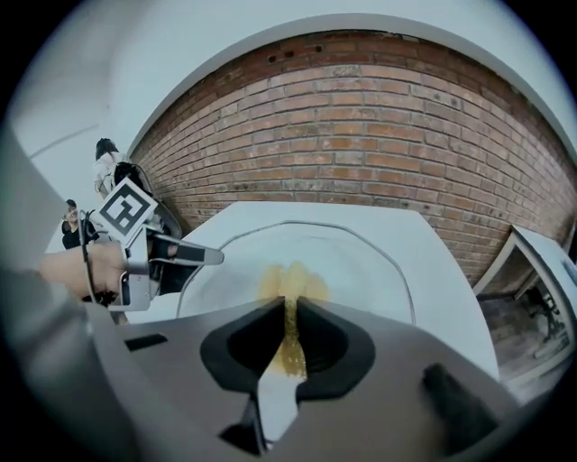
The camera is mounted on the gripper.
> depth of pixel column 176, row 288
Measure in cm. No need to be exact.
18 cm, roughly.
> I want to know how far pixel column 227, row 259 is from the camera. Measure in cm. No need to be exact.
Close to 32 cm.
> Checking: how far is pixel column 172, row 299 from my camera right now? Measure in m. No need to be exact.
Estimated at 0.23 m.
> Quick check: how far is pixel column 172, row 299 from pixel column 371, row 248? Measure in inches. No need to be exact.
About 19 in.
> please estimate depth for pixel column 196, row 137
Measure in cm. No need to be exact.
69 cm or so.
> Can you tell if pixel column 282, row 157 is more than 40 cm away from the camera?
Yes.
